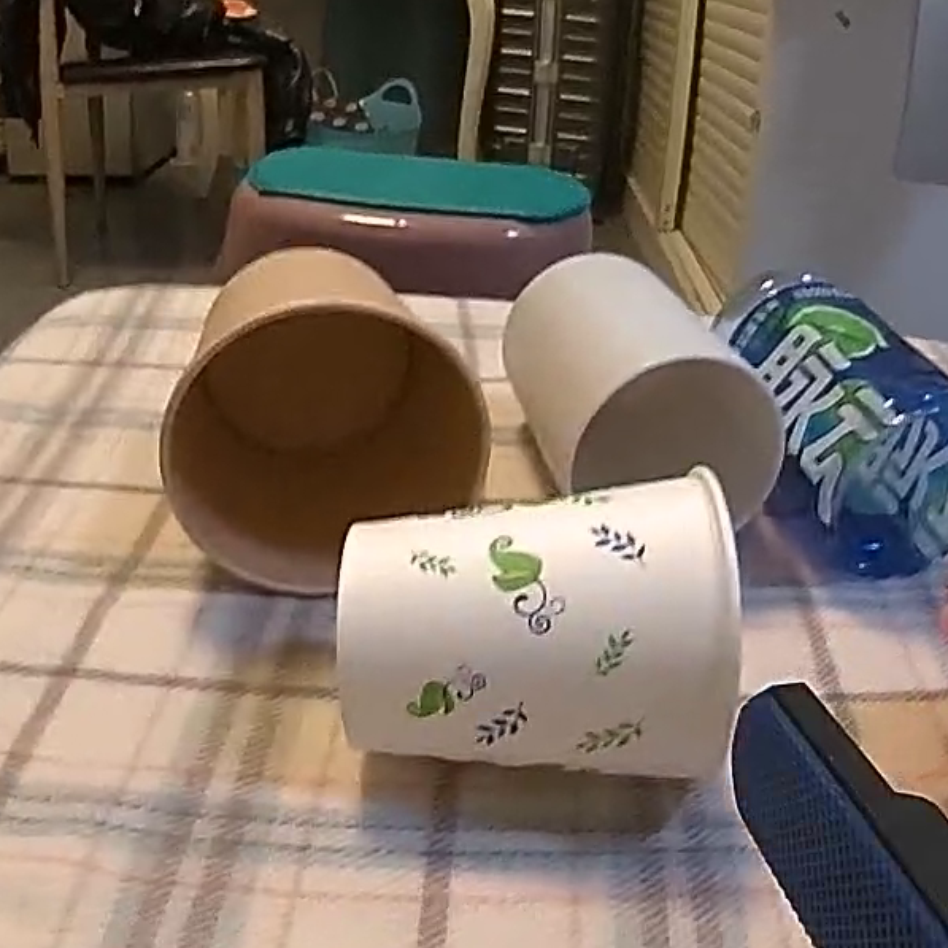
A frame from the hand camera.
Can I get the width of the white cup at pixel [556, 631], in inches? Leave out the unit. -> 2.2
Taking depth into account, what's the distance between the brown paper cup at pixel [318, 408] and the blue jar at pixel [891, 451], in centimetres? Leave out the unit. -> 18.5
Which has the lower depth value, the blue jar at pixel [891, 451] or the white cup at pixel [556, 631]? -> white cup
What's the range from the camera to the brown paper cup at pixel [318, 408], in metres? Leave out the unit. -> 0.327
